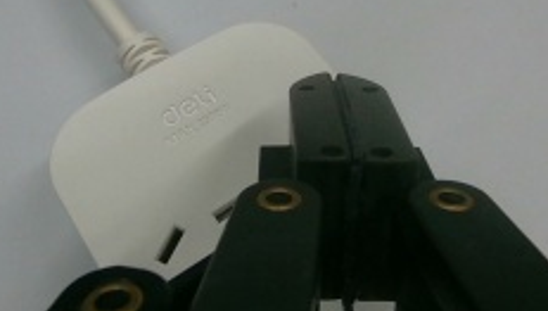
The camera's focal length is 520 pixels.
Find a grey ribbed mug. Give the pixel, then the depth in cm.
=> Not in the image.
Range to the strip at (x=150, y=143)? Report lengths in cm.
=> 11.5
